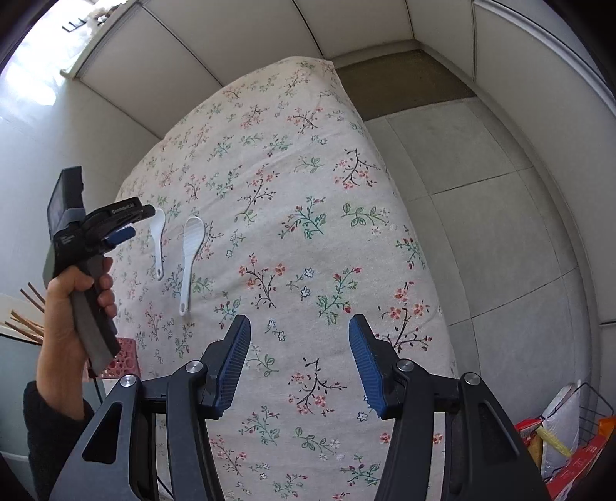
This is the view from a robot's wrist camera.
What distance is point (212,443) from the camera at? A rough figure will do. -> Its depth is about 211 millimetres.
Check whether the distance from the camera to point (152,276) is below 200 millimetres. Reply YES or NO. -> NO
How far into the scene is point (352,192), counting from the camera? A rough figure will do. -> About 218 millimetres.
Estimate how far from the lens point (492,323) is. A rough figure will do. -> Depth: 369 millimetres.
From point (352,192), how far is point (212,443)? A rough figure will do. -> Straight line: 331 millimetres.
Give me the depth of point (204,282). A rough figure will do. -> Estimated at 269 millimetres.
